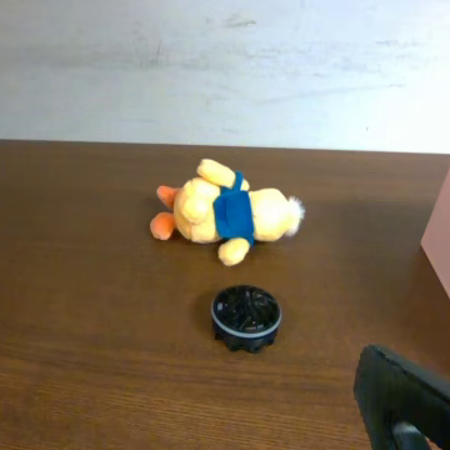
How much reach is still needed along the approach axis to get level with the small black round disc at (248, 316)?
Still 17.0 centimeters.
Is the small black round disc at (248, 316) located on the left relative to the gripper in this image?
no
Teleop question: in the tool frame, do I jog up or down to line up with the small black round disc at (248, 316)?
Move the gripper down.
